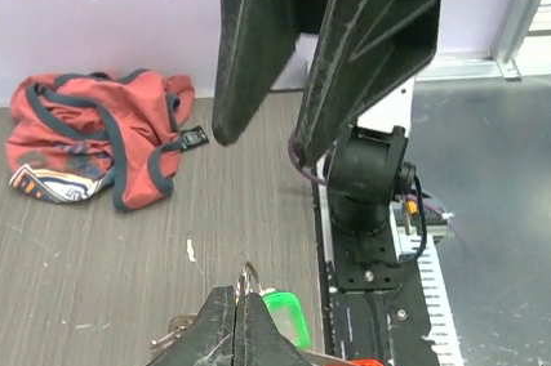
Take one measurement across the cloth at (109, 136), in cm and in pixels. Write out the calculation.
Real span ≈ 23.0 cm
Opposite edges: (15, 125), (180, 146)
Apparent span = sqrt((180 - 15)^2 + (146 - 125)^2) = 166 px
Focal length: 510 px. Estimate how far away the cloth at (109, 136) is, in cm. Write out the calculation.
Distance from the camera = focal length * real span / apparent span = 510 * 23.0 / 166 = 70.7 cm
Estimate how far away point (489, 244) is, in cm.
58.3
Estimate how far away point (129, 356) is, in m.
0.540
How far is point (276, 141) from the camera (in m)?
0.705
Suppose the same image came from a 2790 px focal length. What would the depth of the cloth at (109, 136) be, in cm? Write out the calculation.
Distance from the camera = focal length * real span / apparent span = 2790 * 23.0 / 166 = 386.6 cm
